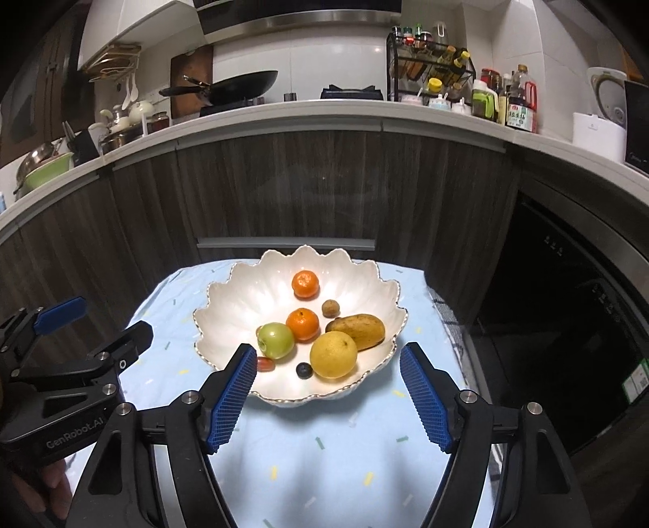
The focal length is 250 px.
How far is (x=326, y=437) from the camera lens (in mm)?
236

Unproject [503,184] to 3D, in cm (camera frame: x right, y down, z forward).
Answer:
(49.9, -27.2, 54.2)

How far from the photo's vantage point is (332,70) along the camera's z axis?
0.827 metres

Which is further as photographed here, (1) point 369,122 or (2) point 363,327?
(1) point 369,122

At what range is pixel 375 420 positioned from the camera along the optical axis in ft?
0.816

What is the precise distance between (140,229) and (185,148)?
39.8 centimetres

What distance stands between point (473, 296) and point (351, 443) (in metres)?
0.751

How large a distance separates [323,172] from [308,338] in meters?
0.447

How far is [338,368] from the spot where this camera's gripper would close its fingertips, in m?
0.147

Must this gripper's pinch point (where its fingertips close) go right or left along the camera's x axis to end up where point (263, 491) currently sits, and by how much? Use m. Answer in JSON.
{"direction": "left", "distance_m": 0.066}

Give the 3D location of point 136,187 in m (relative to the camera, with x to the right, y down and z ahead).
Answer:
(-0.668, -0.326, 0.642)

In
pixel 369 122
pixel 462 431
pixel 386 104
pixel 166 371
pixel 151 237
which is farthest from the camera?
pixel 151 237

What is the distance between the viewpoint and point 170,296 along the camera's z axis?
42.7 centimetres

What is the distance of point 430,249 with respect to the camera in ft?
2.300

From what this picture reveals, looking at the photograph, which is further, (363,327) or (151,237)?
(151,237)

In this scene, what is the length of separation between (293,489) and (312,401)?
0.370ft

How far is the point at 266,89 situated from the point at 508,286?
106.0 centimetres

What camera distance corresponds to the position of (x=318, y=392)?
27.2 cm

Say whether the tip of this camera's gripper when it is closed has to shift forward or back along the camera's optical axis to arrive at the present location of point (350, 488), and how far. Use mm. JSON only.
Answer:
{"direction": "forward", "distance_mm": 55}

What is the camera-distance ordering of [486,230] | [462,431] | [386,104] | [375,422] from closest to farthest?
[462,431], [375,422], [386,104], [486,230]

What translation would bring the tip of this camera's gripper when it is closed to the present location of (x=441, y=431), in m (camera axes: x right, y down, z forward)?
(0.038, 0.015, -0.062)

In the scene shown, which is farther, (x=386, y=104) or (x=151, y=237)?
(x=151, y=237)

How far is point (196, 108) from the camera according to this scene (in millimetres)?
906

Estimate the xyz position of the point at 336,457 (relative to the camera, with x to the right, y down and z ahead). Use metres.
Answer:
(0.009, 0.186, 0.216)

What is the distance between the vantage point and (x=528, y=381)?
0.444 m

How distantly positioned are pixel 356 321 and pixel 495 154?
0.602m

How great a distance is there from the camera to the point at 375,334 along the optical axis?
0.304 meters
